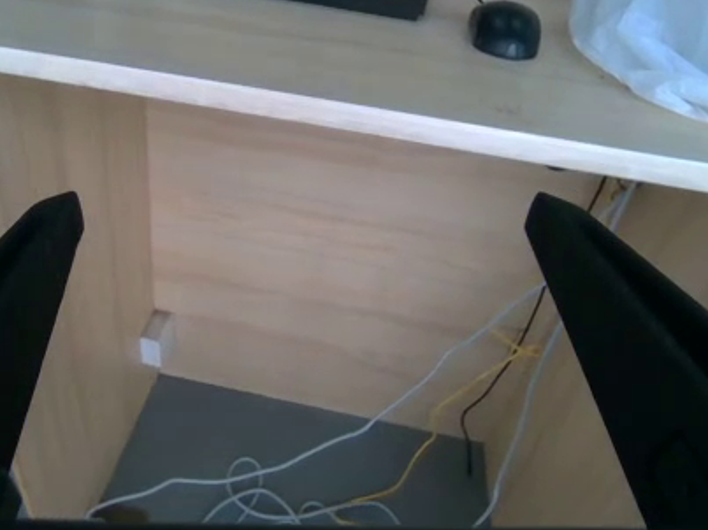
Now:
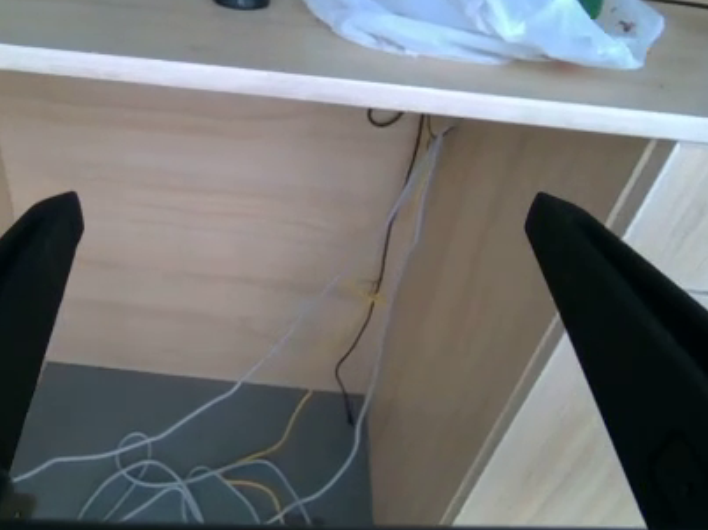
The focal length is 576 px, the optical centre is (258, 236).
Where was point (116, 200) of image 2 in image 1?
[259, 225]
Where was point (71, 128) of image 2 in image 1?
[226, 150]
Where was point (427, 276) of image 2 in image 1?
hidden
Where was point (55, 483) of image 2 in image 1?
[166, 503]
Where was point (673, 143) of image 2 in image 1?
out of view
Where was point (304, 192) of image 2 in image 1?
[461, 231]
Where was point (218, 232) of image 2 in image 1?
[360, 265]
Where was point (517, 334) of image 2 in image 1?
out of view
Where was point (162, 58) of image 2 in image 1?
[472, 121]
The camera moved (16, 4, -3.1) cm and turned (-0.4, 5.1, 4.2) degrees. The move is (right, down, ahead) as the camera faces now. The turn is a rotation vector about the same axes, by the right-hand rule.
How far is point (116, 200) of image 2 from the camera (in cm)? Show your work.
In image 1: (259, 225)
Lens distortion: small
Corrected for the turn = (259, 225) rotated by (0.4, -5.1, -4.2) degrees = (207, 223)
Parallax in x = 207 - 116 = 91 px
Pixels from centre = 207 - 258 = -51 px
Depth = (focal length * move right - pixels from centre * move ahead) / parallax = (576 * 16 - (-51) * (-3.1)) / 91 = (9216 - 158.1) / 91 = 9057.9 / 91 = 99.5 cm
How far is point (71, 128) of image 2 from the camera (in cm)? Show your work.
In image 1: (226, 150)
Lens distortion: small
Corrected for the turn = (226, 150) rotated by (0.4, -5.1, -4.2) degrees = (168, 150)
Parallax in x = 168 - 71 = 97 px
Pixels from centre = 168 - 258 = -90 px
Depth = (focal length * move right - pixels from centre * move ahead) / parallax = (576 * 16 - (-90) * (-3.1)) / 97 = (9216 - 279) / 97 = 8937 / 97 = 92.1 cm
